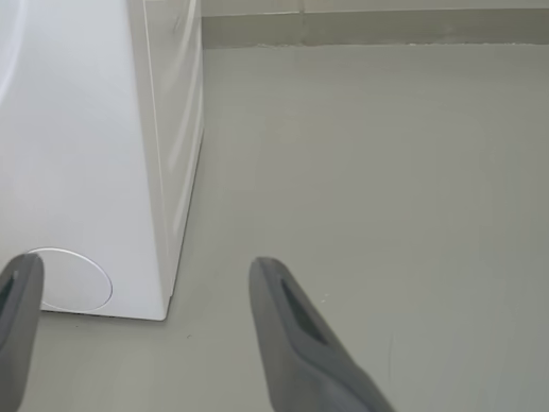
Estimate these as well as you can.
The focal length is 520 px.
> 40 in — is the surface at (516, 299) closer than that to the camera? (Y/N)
Y
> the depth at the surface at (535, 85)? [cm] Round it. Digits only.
101
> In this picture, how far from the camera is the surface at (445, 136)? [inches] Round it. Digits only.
35
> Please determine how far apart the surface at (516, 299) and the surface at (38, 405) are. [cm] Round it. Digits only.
54
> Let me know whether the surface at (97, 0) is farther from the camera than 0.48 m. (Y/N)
N
